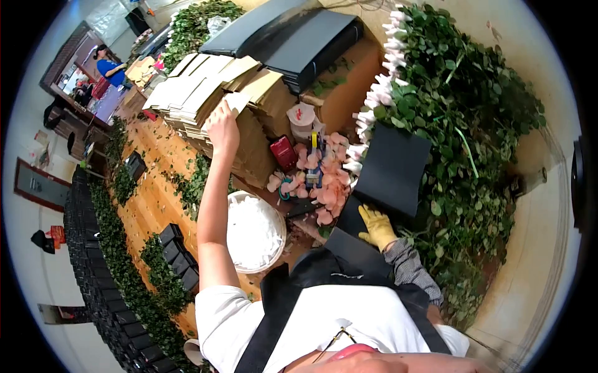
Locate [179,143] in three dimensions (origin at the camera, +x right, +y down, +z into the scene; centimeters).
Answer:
(-150.0, -53.3, 211.5)

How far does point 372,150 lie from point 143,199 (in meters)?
2.702

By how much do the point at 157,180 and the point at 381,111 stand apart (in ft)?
8.388

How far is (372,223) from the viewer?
0.565 m

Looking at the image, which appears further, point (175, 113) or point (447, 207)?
point (447, 207)

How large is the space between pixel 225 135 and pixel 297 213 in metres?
0.425

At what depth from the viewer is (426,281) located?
36.7 cm

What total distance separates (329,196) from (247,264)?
2.689 feet

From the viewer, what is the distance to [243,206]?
1321 millimetres

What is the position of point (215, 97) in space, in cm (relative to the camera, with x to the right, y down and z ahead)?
(-24.8, -27.3, 51.2)

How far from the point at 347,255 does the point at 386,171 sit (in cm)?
29.1

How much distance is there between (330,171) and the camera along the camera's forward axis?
2.419 ft

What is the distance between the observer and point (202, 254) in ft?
1.159

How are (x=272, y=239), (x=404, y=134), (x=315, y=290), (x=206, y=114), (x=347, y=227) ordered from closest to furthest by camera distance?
(x=315, y=290) < (x=206, y=114) < (x=404, y=134) < (x=347, y=227) < (x=272, y=239)

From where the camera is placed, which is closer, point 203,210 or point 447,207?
point 203,210

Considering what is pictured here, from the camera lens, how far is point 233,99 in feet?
1.635

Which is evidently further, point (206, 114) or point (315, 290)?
point (206, 114)

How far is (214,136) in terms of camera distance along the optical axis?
41.8 cm

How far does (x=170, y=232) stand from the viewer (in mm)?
1593

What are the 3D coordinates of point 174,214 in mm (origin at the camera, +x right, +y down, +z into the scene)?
(-1378, 333, 1859)

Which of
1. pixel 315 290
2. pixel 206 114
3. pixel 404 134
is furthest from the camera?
pixel 404 134

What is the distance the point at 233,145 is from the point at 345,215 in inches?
18.00

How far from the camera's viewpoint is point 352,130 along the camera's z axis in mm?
806
